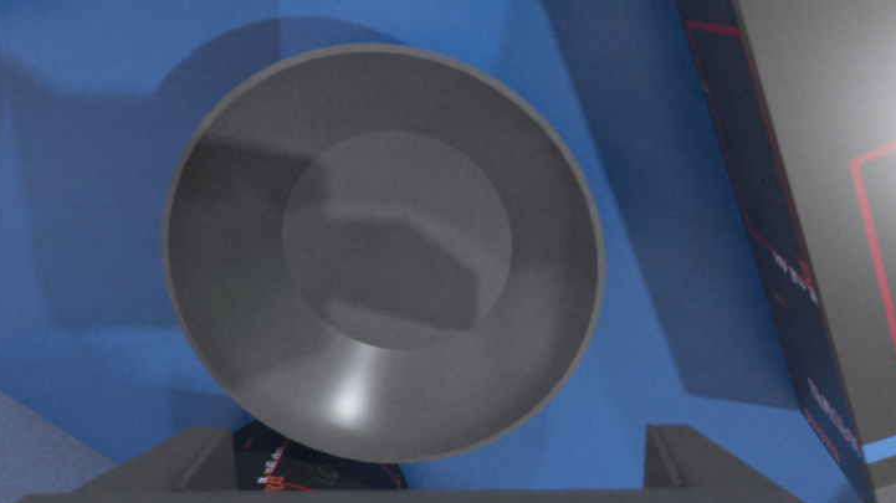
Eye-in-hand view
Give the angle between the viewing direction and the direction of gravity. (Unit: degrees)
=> 19
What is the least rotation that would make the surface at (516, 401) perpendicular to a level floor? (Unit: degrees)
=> 34
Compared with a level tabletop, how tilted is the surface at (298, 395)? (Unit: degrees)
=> 50
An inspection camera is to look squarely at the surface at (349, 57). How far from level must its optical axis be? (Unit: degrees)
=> 30
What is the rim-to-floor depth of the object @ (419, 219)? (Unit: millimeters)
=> 21
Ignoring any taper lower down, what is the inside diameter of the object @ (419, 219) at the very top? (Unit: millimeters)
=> 93
